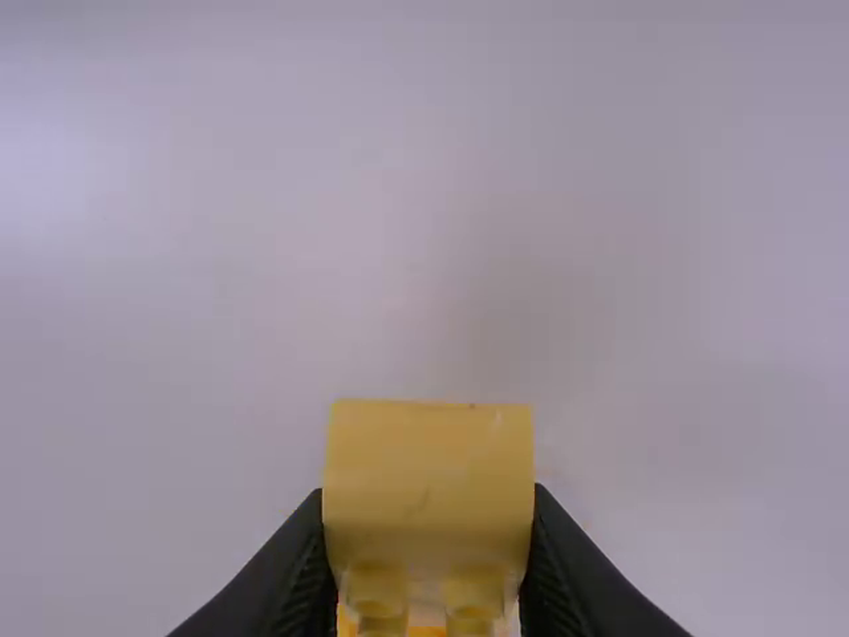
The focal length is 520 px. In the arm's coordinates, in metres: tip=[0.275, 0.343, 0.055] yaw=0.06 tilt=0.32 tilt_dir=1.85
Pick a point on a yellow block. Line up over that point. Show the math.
Yellow block: pixel (427, 479)
Spot straight below the gripper: (429, 515)
Offset right in the picture ≈ 0.001 m
Offset up in the picture ≈ 0.013 m
Picture right, in the arm's axes = (cos(yaw), sin(yaw)) = (cos(0.06), sin(0.06)) = (0.998, 0.060)
Picture up, in the arm's axes = (-sin(yaw), cos(yaw)) = (-0.060, 0.998)
Move = offset right * picture right + offset up * picture up = 0.001 * (0.998, 0.060) + 0.013 * (-0.060, 0.998) = (0.000, 0.013) m
Goal = tip + move = (0.275, 0.343) + (0.000, 0.013) = (0.275, 0.356) m
Length of the move = sqrt(0.000^2 + 0.013^2) = 0.013 m
Already lined up (within 0.02 m)? 0.013 < 0.02, so yes
